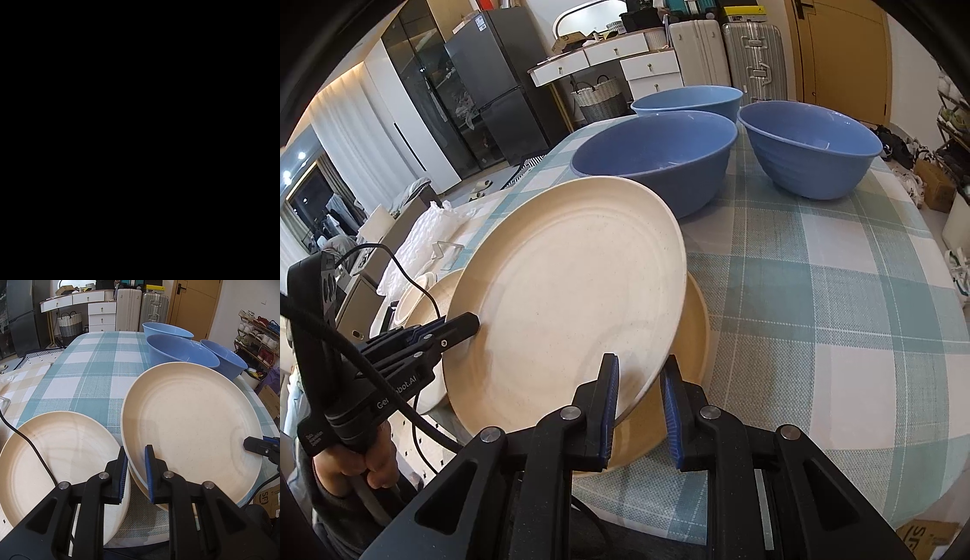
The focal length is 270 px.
Q1. Say how far the teal-and-white checked tablecloth at pixel (818,301) is from the point at (763,292). [cm] Digits only.
A1. 5.2

Q2. Which would the camera see as farther away: the point at (769,167) or the teal-and-white checked tablecloth at pixel (818,301)?
A2. point at (769,167)

Q3. need distance the point at (488,309) to the point at (752,209)
[cm] Digits only.
A3. 28.7

Q4. Give the depth of the point at (715,113) relative to the camera. [cm] Digits only.
A4. 27.8

Q5. Distance between the point at (769,167) and the point at (715,113) please
[cm] Digits only.
A5. 11.9

Q6. how far away is the point at (752,209) from the camera in this shot
[cm] Digits only.
A6. 26.5

Q7. What is the distance between the camera and the point at (488,309) (cm)? Digits only.
A7. 19.7

Q8. What distance separates the point at (513,345) from the camera (cm)? Digits only.
A8. 17.6

